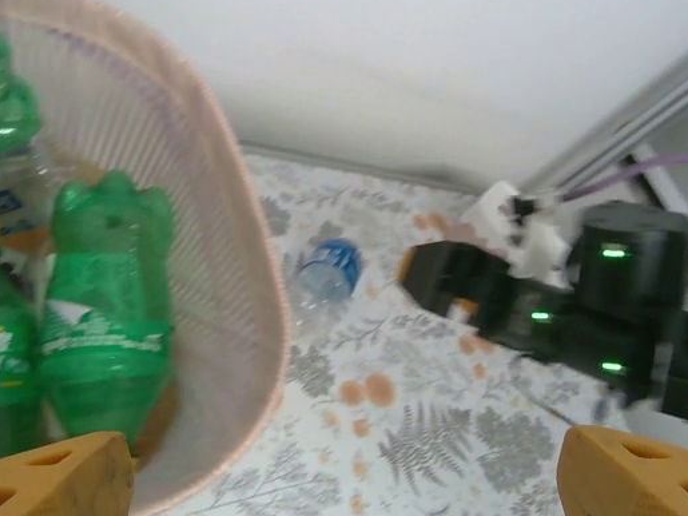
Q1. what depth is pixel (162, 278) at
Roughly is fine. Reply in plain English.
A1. From where the picture was taken, pixel (162, 278) is about 274 millimeters away.

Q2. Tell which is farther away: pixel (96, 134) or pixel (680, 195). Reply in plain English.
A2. Of the two, pixel (96, 134) and pixel (680, 195), the farther is pixel (680, 195).

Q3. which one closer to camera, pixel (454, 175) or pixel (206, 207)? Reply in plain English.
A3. Of pixel (206, 207) and pixel (454, 175), the one nearer the lens is pixel (206, 207).

